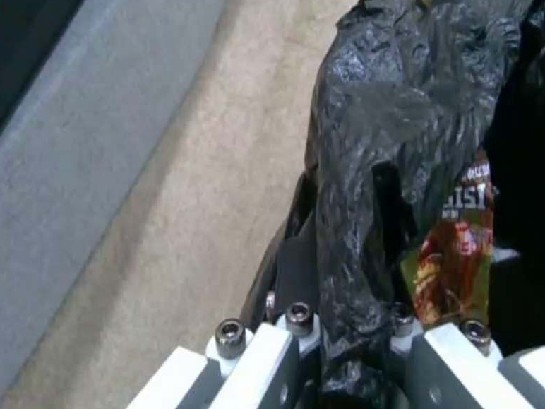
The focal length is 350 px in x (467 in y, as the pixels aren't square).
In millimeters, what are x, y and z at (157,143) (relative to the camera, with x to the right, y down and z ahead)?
(-173, -69, 541)

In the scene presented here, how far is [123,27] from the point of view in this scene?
0.406 m

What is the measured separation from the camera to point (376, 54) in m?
0.112

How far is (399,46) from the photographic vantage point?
0.111 m

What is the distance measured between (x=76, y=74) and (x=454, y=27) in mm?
365

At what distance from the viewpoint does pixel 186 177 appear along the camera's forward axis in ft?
1.697

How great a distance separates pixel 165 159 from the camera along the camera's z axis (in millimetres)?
532

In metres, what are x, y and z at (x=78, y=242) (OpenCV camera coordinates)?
(-0.241, 0.036, 0.446)

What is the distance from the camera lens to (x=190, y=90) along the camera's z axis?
0.579 m

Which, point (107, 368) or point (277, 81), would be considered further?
point (277, 81)

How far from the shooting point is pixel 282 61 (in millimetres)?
591

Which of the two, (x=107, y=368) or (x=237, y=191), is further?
(x=237, y=191)

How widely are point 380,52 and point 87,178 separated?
0.401 m

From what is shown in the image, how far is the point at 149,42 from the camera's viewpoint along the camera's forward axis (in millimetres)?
452

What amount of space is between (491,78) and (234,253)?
387 mm

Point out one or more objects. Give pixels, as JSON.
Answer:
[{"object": "black bag", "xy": [382, 109]}, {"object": "yellow-gold snack wrapper", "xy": [455, 251]}]

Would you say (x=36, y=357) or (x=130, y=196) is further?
(x=130, y=196)

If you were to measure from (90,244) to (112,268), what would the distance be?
0.119 feet
